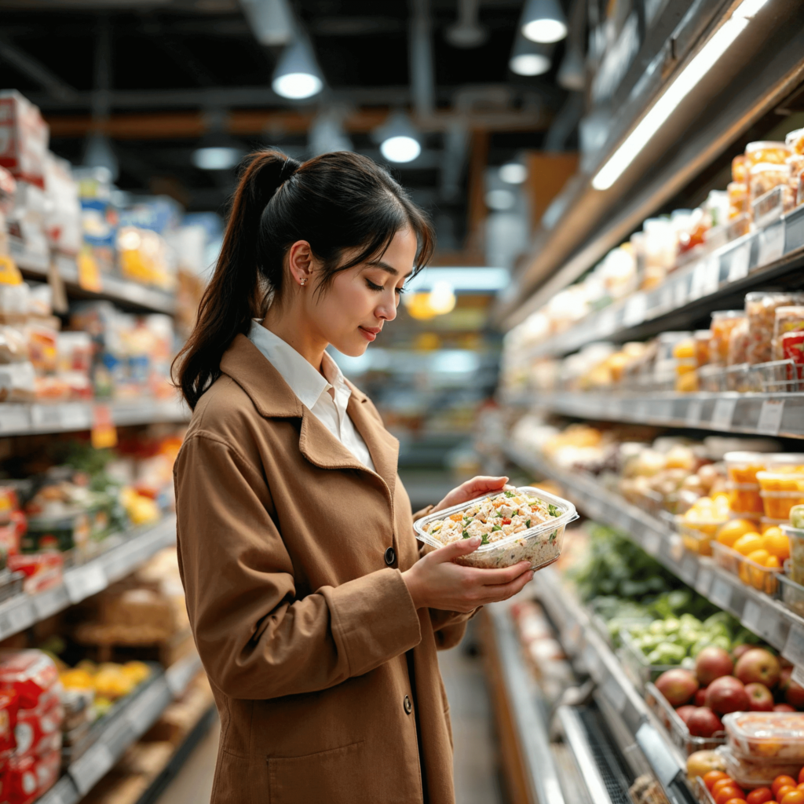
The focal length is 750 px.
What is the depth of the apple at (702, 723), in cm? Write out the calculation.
Endpoints: (686, 723), (722, 724)
Real size ~ 8.1 cm
Size in pixels = sqrt((722 - 686)**2 + (724 - 723)**2) = 36 px
Distance = focal length * real size / size in pixels = 750 * 8.1 / 36 = 168.8 cm
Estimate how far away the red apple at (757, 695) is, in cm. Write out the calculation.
Endpoints: (747, 696), (772, 696)
Real size ~ 5.8 cm
Size in pixels = 772 - 747 = 25 px
Distance = focal length * real size / size in pixels = 750 * 5.8 / 25 = 174.0 cm
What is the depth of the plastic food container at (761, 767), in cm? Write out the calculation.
Endpoints: (716, 749), (801, 767)
Real size ~ 16.8 cm
Size in pixels = sqrt((801 - 716)**2 + (767 - 749)**2) = 87 px
Distance = focal length * real size / size in pixels = 750 * 16.8 / 87 = 144.8 cm
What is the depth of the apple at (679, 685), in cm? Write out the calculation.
Endpoints: (664, 696), (693, 672)
Real size ~ 9.2 cm
Size in pixels = sqrt((693 - 664)**2 + (696 - 672)**2) = 38 px
Distance = focal length * real size / size in pixels = 750 * 9.2 / 38 = 181.6 cm
